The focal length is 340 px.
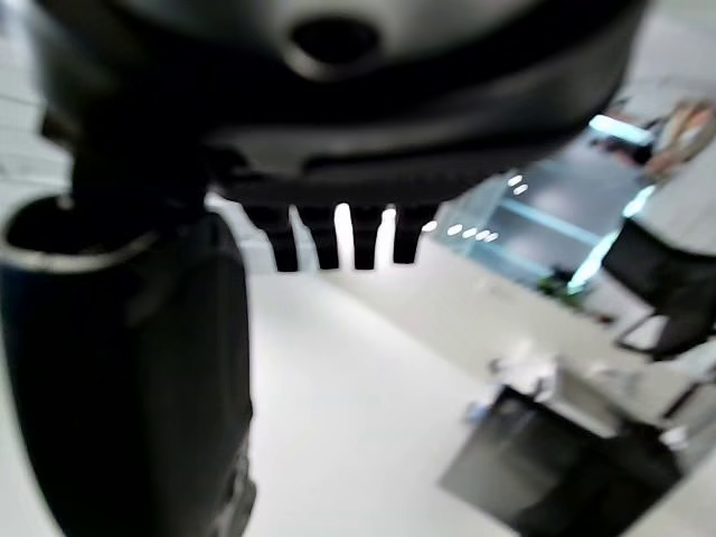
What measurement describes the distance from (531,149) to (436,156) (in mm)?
18

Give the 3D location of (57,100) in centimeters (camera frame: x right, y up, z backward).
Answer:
(-4.2, 2.5, -4.7)

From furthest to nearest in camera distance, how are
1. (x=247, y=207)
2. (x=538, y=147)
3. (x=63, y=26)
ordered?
(x=247, y=207), (x=538, y=147), (x=63, y=26)

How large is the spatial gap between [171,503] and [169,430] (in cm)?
2.2

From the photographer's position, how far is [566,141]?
0.062m

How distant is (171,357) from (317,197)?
0.042 meters

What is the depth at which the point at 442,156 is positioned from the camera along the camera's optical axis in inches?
2.44

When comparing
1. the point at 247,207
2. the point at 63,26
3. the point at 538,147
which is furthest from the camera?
the point at 247,207

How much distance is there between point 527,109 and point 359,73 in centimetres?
2.9

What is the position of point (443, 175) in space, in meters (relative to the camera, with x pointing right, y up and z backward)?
(0.018, 0.021, -0.069)

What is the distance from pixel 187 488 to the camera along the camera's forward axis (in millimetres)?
64

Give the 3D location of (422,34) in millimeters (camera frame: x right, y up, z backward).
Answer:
(9, 34, -46)

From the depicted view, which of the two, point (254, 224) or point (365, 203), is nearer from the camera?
point (365, 203)

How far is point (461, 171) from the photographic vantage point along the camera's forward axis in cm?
6.8

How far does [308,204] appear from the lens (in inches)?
3.03

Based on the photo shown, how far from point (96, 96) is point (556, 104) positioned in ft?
0.229

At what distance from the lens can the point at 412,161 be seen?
6.3 centimetres

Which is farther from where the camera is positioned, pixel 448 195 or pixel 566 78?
pixel 448 195

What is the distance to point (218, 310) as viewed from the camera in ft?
0.205

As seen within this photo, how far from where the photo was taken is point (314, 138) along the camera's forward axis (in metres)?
0.053

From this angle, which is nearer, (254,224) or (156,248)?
(156,248)

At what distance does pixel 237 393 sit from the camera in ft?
0.233
